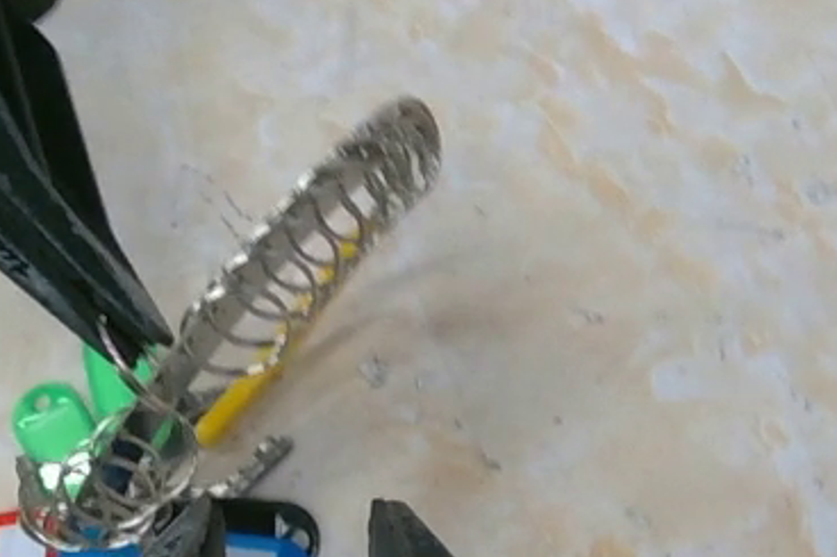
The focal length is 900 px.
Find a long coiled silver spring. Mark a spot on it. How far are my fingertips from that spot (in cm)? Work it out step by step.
Where the fingertips would meet: pixel (302, 517), depth ~ 14.9 cm
Long coiled silver spring: pixel (94, 501), depth ~ 19.2 cm
Forward = object depth - fingertip depth = 19.2 - 14.9 = 4.3 cm
Right of the fingertips ~ -4.6 cm
Down from the fingertips ~ 0.3 cm
Distance = sqrt(forward**2 + right**2 + down**2) = sqrt(4.3**2 + (-4.6)**2 + 0.3**2) = 6.3 cm
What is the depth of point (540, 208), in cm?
27.6
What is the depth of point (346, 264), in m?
0.19
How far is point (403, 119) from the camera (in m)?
0.18
